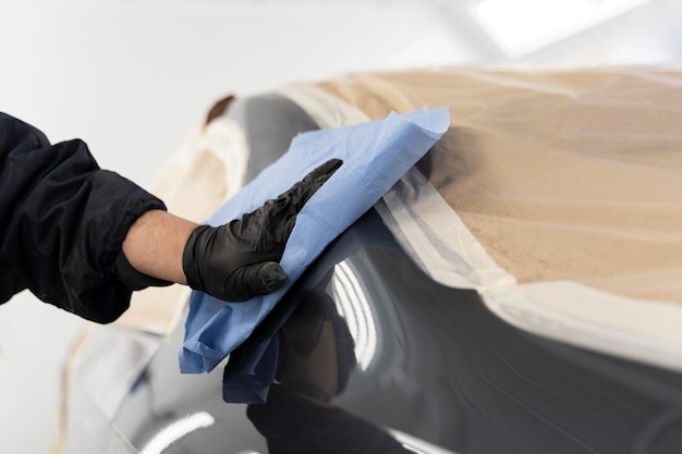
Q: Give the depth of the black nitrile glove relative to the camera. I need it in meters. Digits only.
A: 0.981
